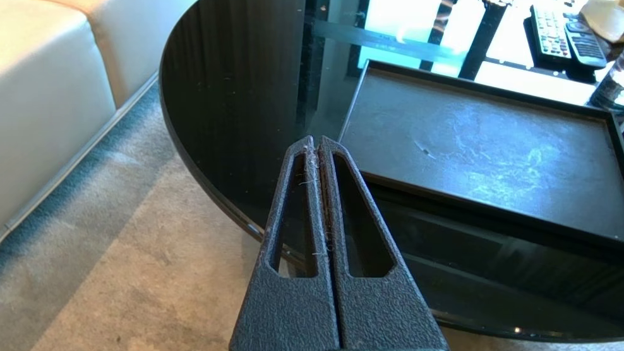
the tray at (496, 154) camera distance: 55 centimeters
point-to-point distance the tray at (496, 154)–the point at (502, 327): 24 centimeters
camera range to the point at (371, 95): 61 centimeters
